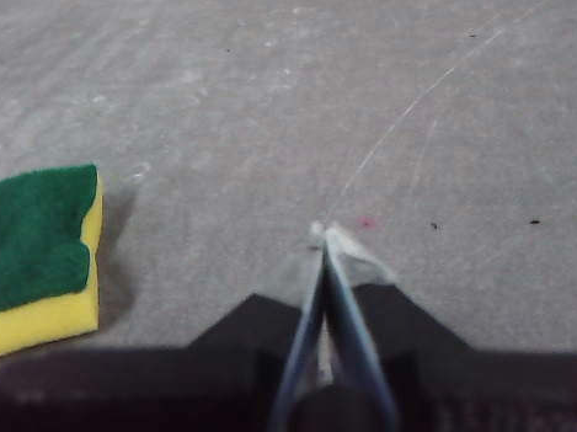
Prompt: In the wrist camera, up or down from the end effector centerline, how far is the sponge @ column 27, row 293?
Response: You need 8.2 cm down.

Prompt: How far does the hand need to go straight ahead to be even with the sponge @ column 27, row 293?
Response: Estimated 8.9 cm.

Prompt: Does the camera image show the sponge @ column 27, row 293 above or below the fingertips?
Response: In the camera image, the sponge @ column 27, row 293 is below the fingertips.

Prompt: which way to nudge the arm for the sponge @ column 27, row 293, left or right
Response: left

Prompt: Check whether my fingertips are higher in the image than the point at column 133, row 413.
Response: Yes.

